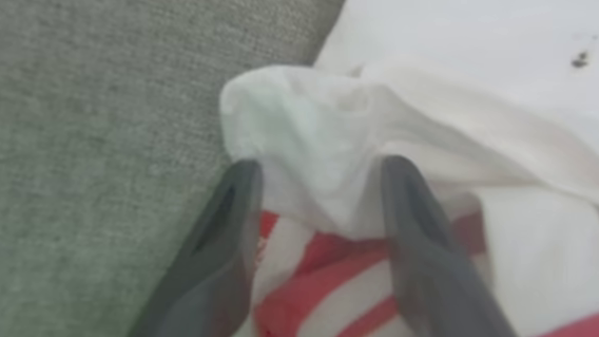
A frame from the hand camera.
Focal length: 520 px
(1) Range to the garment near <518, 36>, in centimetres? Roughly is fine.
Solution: The camera is 13 cm from the garment near <518, 36>.
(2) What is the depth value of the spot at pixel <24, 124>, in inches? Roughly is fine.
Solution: 4 in, roughly.
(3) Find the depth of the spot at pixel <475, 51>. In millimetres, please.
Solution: Approximately 125 mm.
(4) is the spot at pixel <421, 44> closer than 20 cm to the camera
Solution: Yes
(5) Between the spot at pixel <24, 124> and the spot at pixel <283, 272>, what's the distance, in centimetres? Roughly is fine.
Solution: Somewhere around 6 cm.
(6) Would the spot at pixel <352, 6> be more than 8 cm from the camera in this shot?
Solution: Yes
